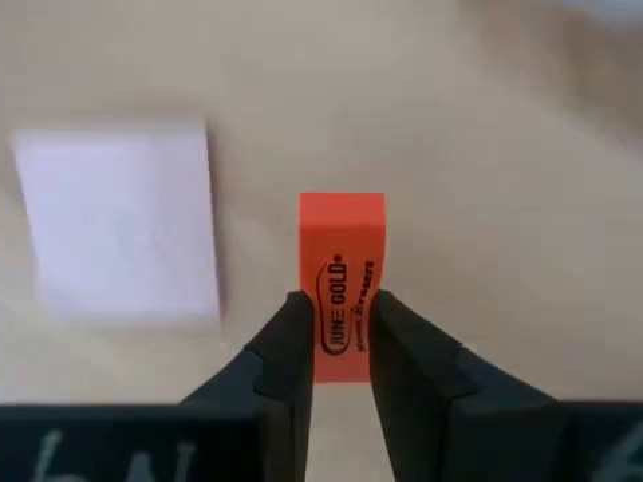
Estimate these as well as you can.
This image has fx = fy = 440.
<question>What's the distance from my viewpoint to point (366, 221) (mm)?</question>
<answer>approx. 89 millimetres</answer>
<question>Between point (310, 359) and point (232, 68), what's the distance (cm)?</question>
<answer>approx. 13.3 centimetres</answer>
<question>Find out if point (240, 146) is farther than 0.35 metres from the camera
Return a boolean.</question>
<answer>false</answer>
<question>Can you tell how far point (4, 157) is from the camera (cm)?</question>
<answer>approx. 18.8 centimetres</answer>
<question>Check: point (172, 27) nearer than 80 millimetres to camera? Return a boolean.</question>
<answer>false</answer>
